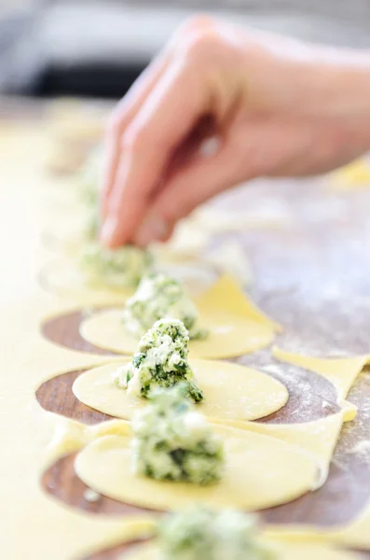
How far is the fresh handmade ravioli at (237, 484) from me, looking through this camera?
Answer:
About 43.7 centimeters
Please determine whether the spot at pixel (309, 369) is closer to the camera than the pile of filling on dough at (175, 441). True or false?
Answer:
False
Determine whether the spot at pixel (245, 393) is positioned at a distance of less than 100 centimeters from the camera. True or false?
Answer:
True
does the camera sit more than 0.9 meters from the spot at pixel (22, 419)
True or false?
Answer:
False
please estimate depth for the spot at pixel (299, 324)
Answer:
About 58.5 centimeters
